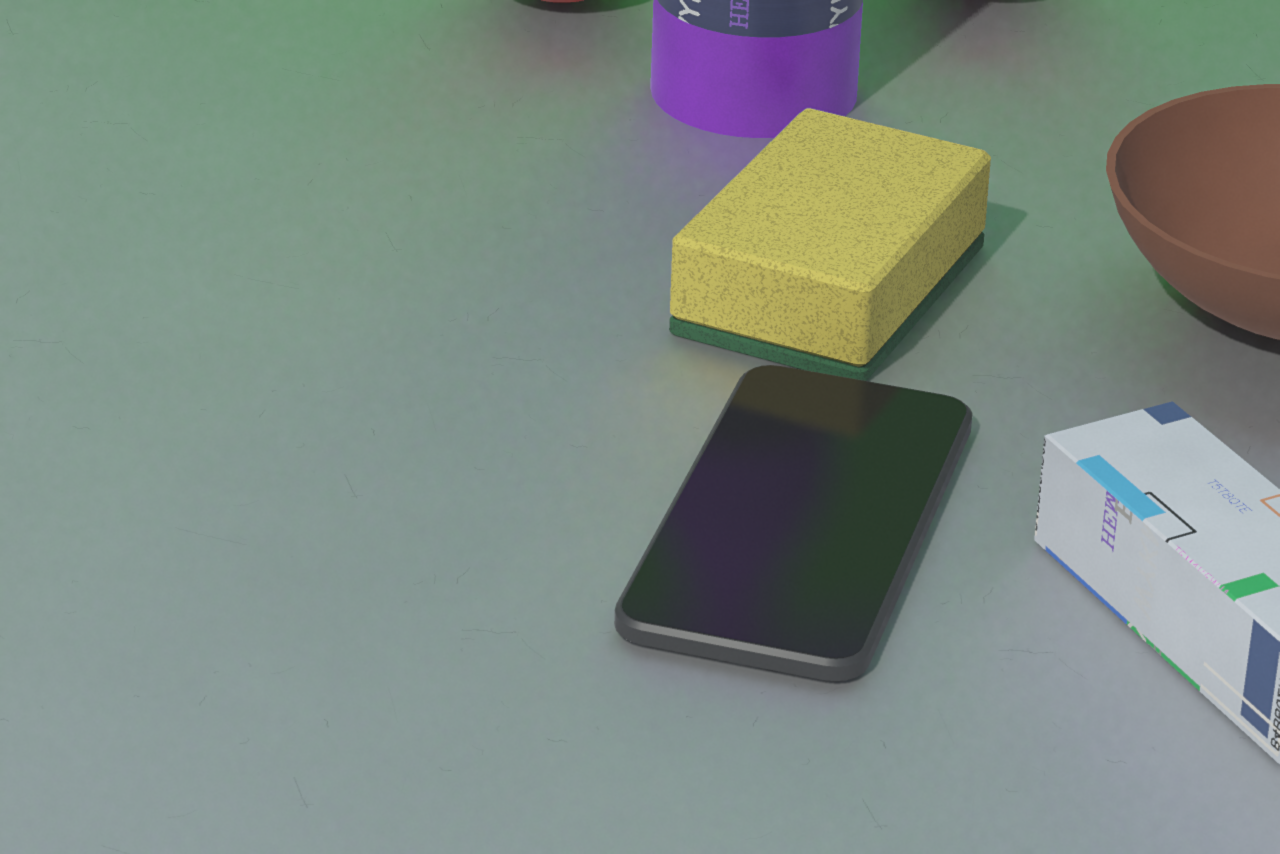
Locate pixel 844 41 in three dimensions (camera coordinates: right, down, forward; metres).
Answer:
(0.073, -0.138, 1.390)

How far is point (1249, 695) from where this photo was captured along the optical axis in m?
1.082

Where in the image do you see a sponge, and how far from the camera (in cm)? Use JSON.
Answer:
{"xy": [829, 244], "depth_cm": 125.0}

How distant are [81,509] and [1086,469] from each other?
0.990 ft

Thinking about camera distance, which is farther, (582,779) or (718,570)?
(718,570)

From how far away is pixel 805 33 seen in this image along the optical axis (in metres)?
1.375

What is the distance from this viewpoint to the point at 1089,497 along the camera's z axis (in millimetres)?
1136

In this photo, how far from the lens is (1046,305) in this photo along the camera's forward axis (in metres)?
1.295

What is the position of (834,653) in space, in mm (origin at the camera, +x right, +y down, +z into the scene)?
(55, 64, 1103)

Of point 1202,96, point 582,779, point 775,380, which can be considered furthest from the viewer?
point 1202,96

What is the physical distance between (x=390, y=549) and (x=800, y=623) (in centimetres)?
12.9

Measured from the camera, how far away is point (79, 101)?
1402mm

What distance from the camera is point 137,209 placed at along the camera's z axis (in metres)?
1.334

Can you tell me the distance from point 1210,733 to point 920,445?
6.13 inches

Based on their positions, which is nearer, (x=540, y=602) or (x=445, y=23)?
(x=540, y=602)

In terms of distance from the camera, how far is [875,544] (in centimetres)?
115.2

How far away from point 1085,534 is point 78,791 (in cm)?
30.5

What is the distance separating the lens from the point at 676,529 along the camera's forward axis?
1.156 m
